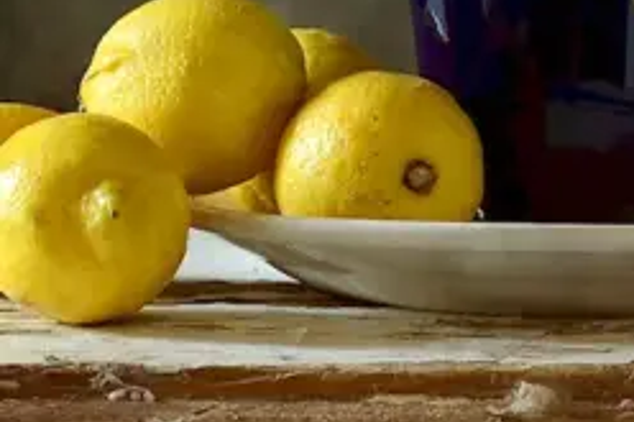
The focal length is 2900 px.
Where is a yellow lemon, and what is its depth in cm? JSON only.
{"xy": [200, 83], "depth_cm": 105.5}
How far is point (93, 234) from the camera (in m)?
0.981
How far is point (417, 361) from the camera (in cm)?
96.1
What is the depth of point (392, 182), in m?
1.032
